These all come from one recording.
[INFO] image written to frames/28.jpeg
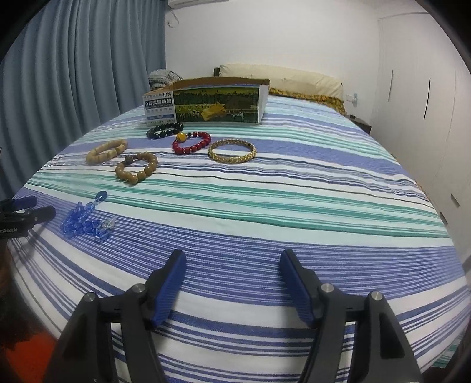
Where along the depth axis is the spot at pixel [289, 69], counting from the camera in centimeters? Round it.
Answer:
Approximately 175 centimetres
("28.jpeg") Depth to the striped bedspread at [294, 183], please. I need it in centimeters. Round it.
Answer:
Approximately 19 centimetres
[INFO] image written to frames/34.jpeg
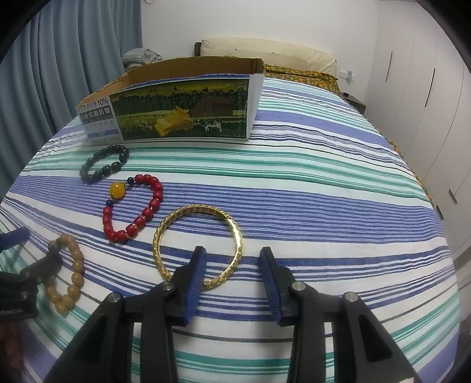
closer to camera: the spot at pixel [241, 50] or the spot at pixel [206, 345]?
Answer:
The spot at pixel [206, 345]
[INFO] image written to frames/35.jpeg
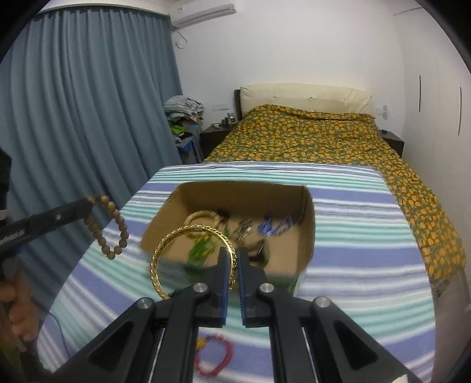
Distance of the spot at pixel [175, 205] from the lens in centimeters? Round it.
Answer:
Approximately 41 centimetres
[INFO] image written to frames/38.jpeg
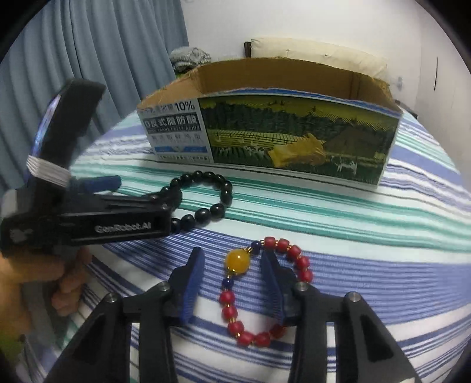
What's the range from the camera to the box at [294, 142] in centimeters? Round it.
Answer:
Approximately 15 centimetres
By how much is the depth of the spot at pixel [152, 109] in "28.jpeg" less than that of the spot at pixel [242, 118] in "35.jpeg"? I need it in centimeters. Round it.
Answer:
180 centimetres
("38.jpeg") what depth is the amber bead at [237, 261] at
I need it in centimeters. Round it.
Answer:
Approximately 11 centimetres
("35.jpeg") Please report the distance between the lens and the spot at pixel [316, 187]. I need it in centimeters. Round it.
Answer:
Approximately 47 centimetres
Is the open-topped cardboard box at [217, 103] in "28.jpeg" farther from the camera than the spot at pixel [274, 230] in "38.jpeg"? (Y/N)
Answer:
Y
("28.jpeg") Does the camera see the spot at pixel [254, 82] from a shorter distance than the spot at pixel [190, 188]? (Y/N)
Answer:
N
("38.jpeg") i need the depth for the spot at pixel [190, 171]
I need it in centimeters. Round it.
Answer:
Approximately 20 centimetres
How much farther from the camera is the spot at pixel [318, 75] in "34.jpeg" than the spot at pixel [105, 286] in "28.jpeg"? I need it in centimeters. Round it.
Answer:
143 centimetres
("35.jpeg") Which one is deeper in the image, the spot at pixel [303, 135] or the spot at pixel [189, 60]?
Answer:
The spot at pixel [189, 60]
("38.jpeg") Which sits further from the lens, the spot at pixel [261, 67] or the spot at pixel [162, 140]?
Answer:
The spot at pixel [261, 67]
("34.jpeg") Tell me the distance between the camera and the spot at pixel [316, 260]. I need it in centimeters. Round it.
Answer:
Approximately 12 centimetres
